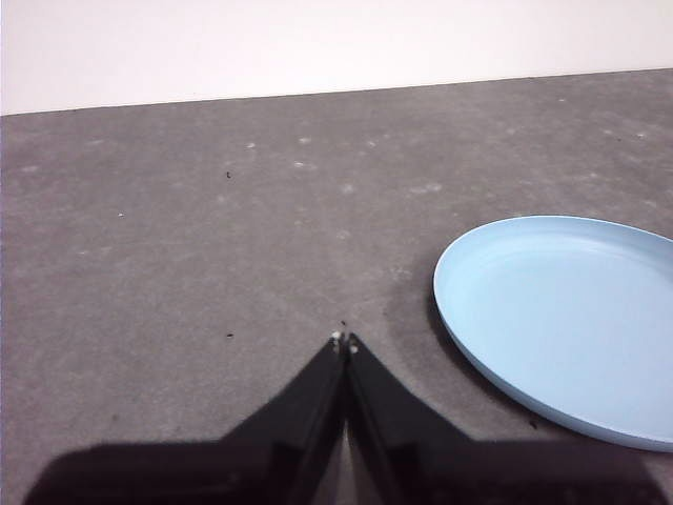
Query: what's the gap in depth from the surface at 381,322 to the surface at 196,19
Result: approx. 13.6 inches
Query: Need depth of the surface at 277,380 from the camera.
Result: approx. 10.6 inches
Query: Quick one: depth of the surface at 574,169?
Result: approx. 20.0 inches
